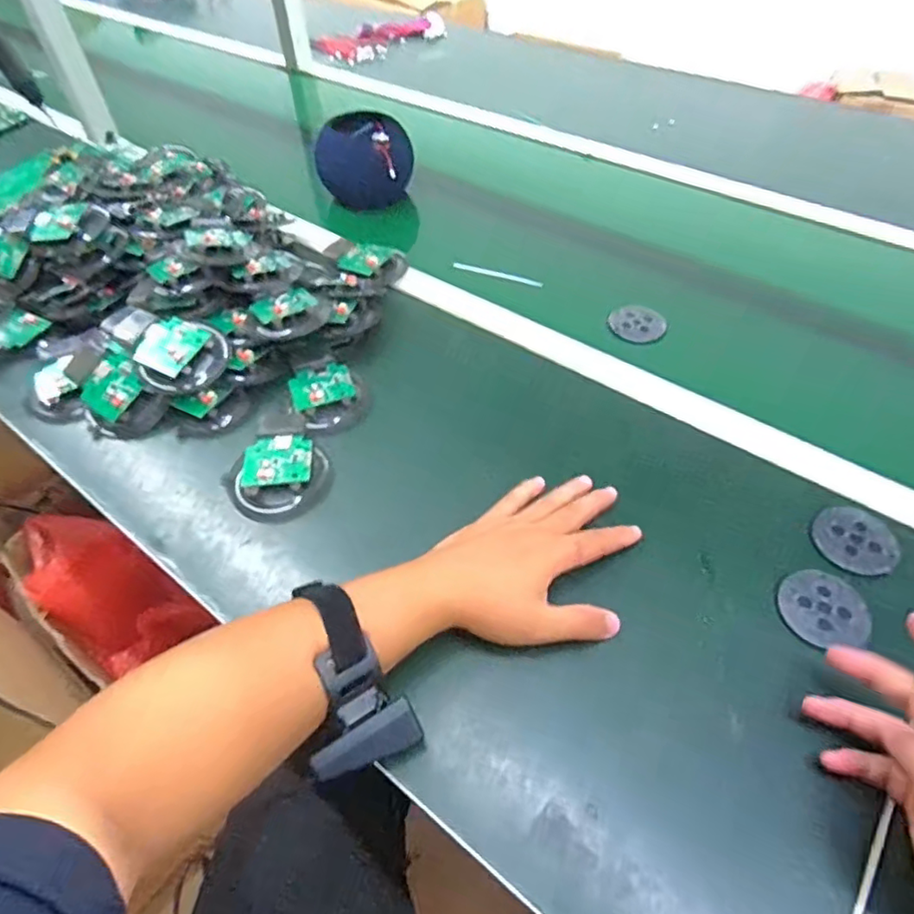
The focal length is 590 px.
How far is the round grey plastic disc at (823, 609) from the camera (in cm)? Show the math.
Edges: (776, 608), (868, 608)
Physical size ≈ 7.1 cm
Size in the image = 868 - 776 = 92 px
Distance from the camera = focal length · physical size / size in the image = 590 · 7.1 / 92 = 45.5 cm
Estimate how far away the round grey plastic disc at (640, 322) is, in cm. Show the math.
Edges: (608, 315), (665, 334)
Physical size ≈ 6.8 cm
Size in the image = √((665 - 608)² + (334 - 315)²) = 60 px
Distance from the camera = focal length · physical size / size in the image = 590 · 6.8 / 60 = 66.9 cm
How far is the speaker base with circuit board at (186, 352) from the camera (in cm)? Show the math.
Edges: (131, 356), (229, 356)
Physical size ≈ 9.8 cm
Size in the image = 229 - 131 = 98 px
Distance from the camera = focal length · physical size / size in the image = 590 · 9.8 / 98 = 59.0 cm
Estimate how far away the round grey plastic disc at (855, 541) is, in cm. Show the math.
Edges: (813, 519), (898, 564)
Physical size ≈ 8.0 cm
Size in the image = √((898 - 813)² + (564 - 519)²) = 96 px
Distance from the camera = focal length · physical size / size in the image = 590 · 8.0 / 96 = 49.2 cm
